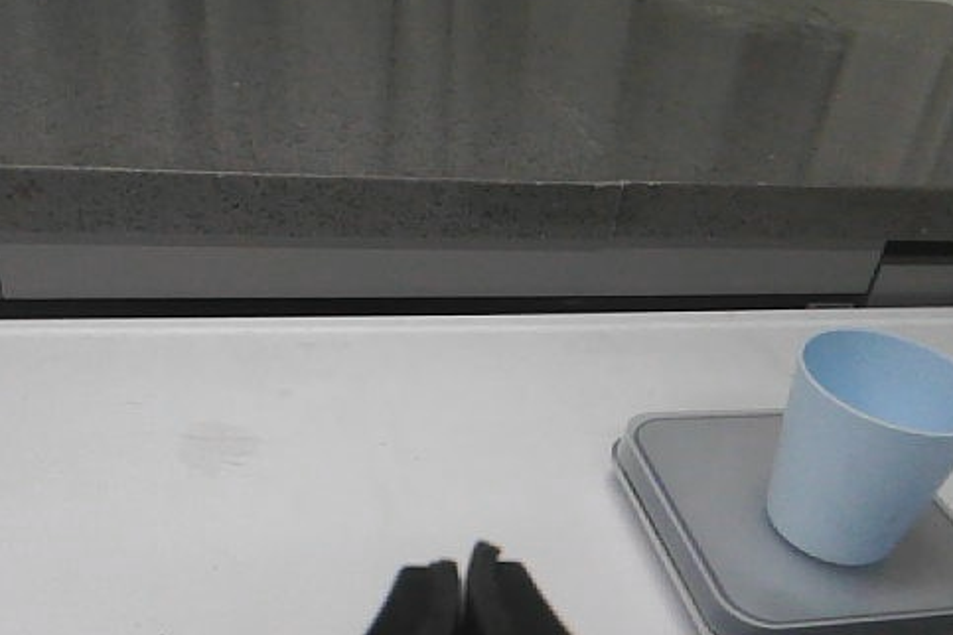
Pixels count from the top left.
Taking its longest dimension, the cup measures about 102 millimetres.
